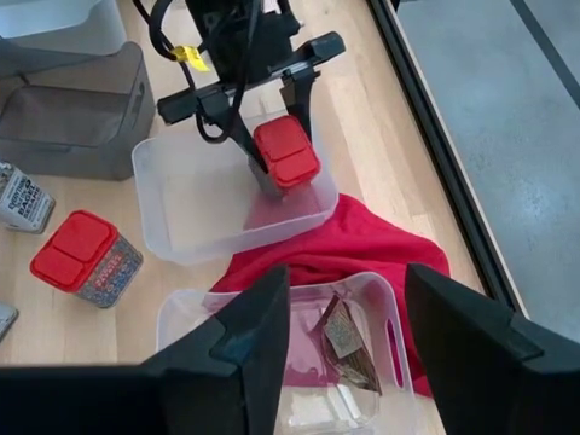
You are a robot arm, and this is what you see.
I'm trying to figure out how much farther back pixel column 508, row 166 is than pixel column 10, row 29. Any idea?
Looks like 39.1 inches.
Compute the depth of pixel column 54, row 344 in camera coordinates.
Maybe 15.2 inches.
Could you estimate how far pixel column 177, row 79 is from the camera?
Somewhere near 20.7 inches.
